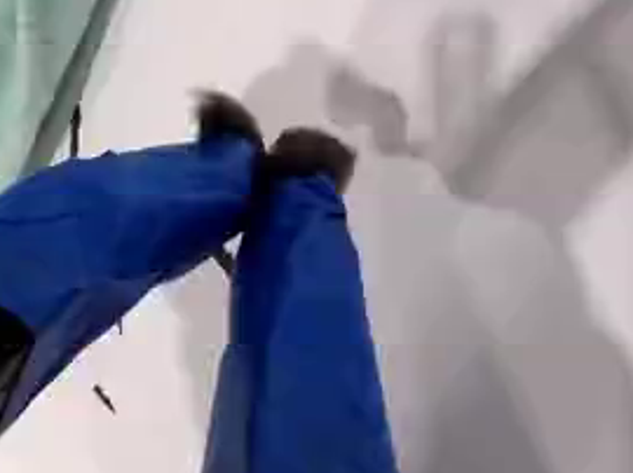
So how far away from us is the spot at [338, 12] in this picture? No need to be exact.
17 centimetres
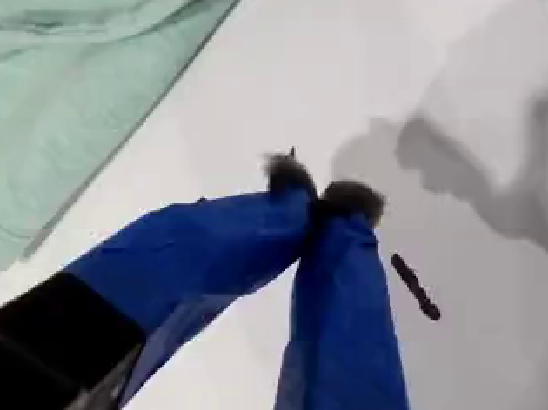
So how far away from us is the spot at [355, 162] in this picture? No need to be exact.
17 centimetres
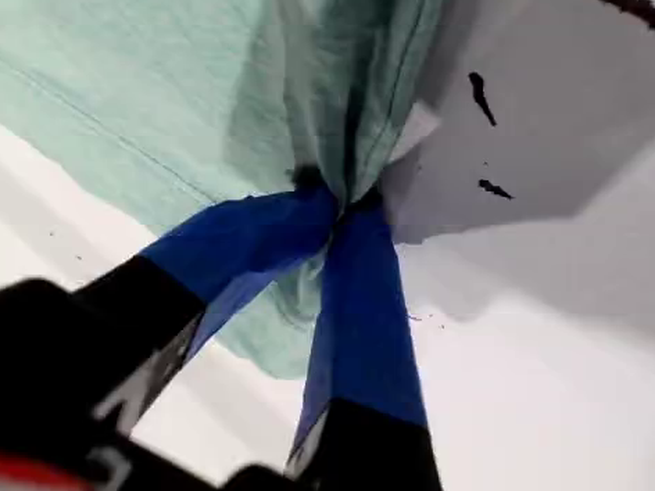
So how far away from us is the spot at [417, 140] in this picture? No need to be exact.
12 centimetres
